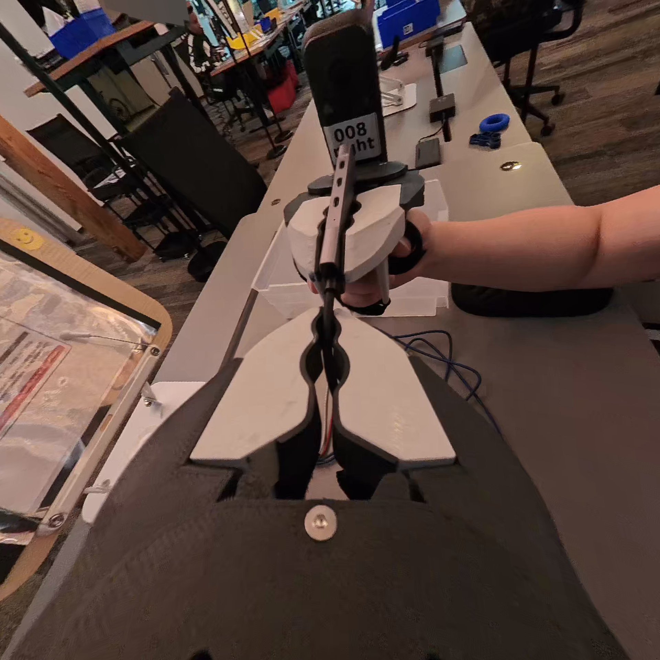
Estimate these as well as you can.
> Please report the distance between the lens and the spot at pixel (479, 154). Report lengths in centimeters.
It's roughly 62.3 centimeters from the lens.
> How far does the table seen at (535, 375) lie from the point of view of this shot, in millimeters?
Close to 329 millimeters.
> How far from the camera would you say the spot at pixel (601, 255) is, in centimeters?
28.9 centimeters or so.
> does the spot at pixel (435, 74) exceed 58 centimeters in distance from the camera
Yes
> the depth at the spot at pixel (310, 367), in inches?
3.8 inches from the camera.
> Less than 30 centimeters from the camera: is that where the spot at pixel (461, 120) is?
No
